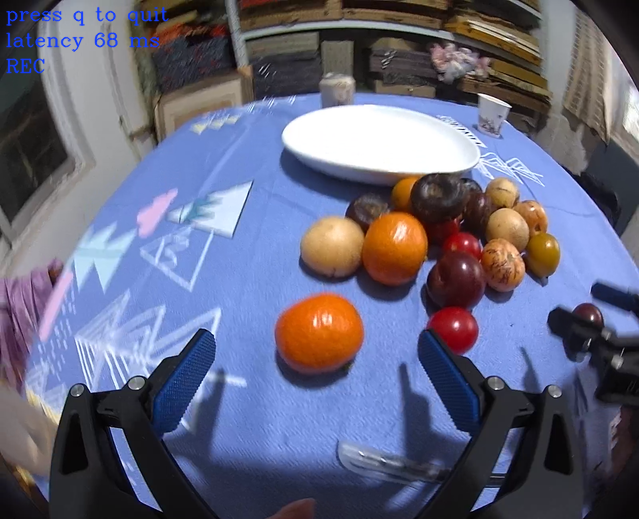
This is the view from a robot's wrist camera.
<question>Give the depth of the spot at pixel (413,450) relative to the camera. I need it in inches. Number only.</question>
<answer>3.7</answer>
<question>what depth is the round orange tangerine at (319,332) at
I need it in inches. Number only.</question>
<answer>4.2</answer>
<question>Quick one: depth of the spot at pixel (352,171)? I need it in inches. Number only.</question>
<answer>8.3</answer>
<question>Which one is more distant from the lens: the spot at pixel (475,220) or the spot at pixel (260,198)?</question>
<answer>spot at pixel (260,198)</answer>
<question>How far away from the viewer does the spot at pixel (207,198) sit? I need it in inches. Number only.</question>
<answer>10.3</answer>
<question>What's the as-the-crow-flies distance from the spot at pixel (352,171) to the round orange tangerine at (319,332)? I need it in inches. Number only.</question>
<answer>6.2</answer>
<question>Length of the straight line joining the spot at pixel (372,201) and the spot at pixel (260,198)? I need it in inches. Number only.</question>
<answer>4.7</answer>
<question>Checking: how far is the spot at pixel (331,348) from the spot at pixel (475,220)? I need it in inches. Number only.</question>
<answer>6.2</answer>
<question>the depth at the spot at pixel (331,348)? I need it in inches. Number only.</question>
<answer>4.2</answer>
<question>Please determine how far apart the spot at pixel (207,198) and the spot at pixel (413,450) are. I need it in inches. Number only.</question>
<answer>11.9</answer>
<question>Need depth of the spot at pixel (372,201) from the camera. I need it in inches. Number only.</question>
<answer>7.6</answer>
